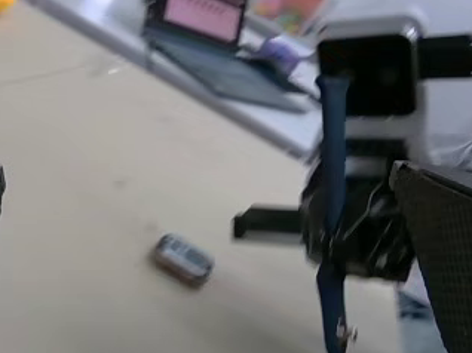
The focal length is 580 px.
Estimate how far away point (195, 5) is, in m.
1.180
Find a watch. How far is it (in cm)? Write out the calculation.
Pixel: (184, 257)
Endpoints: (156, 244), (208, 277)
Apparent size = √((208 − 156)² + (277 − 244)²) = 62 px
Actual size ≈ 3.8 cm
Distance = focal length × actual size / apparent size = 580 × 3.8 / 62 = 35.5 cm
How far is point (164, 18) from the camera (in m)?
1.105
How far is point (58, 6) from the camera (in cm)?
80.5
